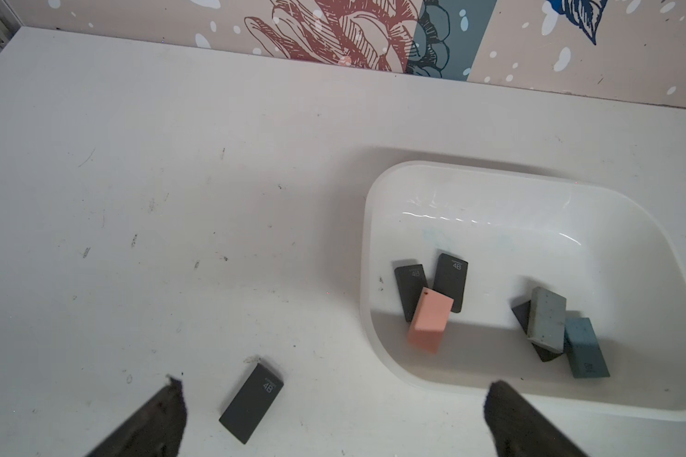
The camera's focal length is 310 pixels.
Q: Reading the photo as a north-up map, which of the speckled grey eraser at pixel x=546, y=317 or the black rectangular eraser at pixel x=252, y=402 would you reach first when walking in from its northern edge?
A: The speckled grey eraser
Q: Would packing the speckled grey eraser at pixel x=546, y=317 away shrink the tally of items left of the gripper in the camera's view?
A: No
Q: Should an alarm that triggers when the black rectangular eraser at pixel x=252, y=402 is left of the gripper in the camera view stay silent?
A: No
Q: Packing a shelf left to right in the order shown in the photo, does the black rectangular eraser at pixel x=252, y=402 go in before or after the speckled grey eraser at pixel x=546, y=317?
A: Before
